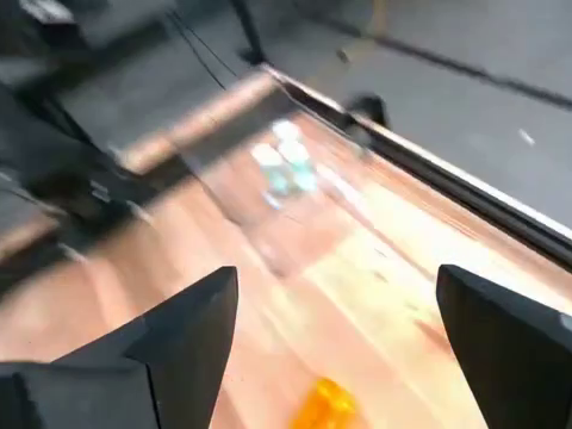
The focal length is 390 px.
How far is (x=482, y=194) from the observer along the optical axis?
41.4 cm

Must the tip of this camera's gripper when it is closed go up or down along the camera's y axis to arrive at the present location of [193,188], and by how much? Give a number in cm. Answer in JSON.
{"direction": "up", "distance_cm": 5.8}

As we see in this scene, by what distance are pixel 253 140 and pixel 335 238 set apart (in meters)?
0.264

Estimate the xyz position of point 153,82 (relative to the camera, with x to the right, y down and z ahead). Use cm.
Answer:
(-100.8, -100.3, 296.8)

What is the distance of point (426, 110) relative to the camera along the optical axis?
186.7cm

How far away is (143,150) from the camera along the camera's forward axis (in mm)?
704

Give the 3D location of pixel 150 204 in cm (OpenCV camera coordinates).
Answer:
(-20.7, -1.6, 60.1)

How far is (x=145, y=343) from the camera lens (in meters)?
0.064

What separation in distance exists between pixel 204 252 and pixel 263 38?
9.388 feet

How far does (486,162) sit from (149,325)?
1710mm

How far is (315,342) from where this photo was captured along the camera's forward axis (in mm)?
378

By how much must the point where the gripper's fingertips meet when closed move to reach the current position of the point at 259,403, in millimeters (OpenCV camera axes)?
(-41, 156, 247)

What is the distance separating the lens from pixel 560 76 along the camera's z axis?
1749 millimetres

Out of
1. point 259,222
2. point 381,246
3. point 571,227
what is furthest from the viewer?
point 571,227

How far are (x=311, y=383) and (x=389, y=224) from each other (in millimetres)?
196

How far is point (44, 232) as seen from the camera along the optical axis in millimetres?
609

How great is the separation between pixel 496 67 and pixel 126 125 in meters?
2.270

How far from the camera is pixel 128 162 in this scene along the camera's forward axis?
2.254ft

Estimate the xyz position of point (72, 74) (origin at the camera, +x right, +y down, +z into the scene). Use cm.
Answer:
(-45.0, -29.5, 82.6)

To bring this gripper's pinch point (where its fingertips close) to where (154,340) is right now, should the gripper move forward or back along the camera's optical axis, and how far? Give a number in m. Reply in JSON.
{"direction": "back", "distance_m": 0.043}

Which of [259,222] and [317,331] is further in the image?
[259,222]

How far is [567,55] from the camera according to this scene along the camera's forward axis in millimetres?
1838

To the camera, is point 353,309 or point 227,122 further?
point 227,122

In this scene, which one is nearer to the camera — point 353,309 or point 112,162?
point 353,309

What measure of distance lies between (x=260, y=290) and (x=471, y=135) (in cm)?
155.6

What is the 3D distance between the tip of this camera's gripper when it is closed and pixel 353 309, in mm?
295

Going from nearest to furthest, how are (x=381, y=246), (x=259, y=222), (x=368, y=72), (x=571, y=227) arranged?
(x=381, y=246) < (x=259, y=222) < (x=571, y=227) < (x=368, y=72)
